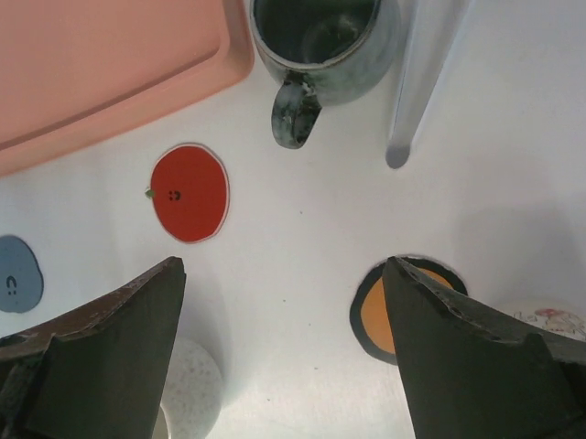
[request] Would the red apple coaster at pixel 189,182 mostly fit inside a crop of the image's right half? Return JSON.
[reply] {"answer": "no"}
[request] Is the horizontal gap from the red apple coaster at pixel 189,182 to the right edge bigger than half the image width? Return JSON.
[reply] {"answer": "yes"}
[request] If air were blown at the blue coaster at pixel 12,274 from the outside inward toward the photo's middle, which way would the blue coaster at pixel 12,274 be pushed, right or left? Return JSON.
[reply] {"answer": "right"}
